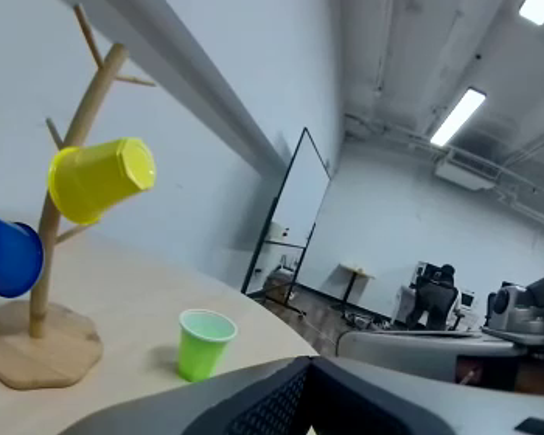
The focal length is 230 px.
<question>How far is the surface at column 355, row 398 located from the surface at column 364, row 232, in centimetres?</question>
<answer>Looks like 405.8 cm.</answer>
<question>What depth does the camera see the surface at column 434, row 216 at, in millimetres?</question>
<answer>About 3519 mm.</answer>
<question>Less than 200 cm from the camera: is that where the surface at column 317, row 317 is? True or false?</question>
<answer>false</answer>
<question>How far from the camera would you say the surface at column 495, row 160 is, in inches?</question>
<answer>About 112.1 in from the camera.</answer>
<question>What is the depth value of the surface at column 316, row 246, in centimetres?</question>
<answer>The camera is 399.1 cm from the surface at column 316, row 246.</answer>
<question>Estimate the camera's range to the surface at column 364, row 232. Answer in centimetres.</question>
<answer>It's about 381.0 cm away.</answer>
